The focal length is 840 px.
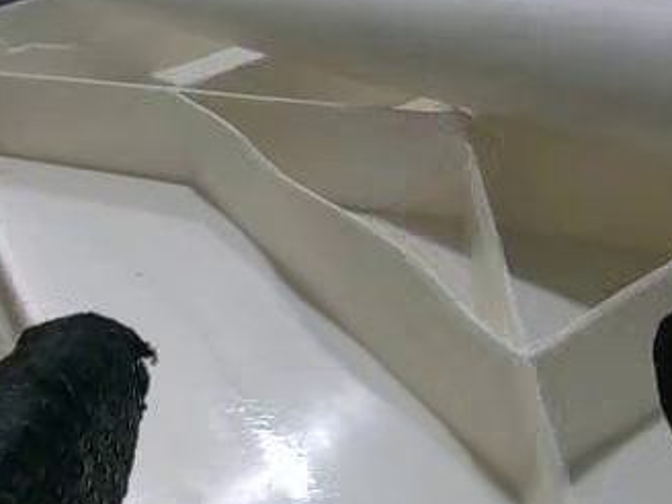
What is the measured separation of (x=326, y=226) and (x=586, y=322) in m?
0.087

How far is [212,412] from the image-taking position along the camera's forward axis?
7.67 inches

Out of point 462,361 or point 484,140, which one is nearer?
point 462,361

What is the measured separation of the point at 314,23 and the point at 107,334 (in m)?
0.157

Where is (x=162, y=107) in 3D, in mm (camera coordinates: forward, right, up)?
(267, -54, 45)

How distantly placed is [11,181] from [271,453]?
0.598ft

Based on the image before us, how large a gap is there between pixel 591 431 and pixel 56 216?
0.623ft

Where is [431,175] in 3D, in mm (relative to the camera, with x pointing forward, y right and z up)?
(228, 26, 20)

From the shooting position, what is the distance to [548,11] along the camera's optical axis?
18.1cm

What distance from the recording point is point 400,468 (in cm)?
17.4

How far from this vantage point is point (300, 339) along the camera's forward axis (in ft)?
0.702

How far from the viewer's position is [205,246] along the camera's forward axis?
0.252m

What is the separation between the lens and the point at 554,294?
0.202 m

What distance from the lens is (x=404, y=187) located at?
234 mm

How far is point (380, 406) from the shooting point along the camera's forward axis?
0.190 meters

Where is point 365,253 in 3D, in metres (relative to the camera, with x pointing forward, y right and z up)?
(0.205, 0.008, 0.000)

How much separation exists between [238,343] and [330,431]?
0.042 m

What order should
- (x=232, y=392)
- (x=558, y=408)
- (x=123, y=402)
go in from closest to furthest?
1. (x=123, y=402)
2. (x=558, y=408)
3. (x=232, y=392)

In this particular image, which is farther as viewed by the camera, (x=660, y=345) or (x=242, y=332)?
(x=242, y=332)

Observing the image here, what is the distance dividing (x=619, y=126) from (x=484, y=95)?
36 millimetres

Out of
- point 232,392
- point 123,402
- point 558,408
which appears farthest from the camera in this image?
point 232,392

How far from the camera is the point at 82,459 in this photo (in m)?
0.079

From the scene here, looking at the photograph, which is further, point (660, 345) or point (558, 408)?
point (558, 408)
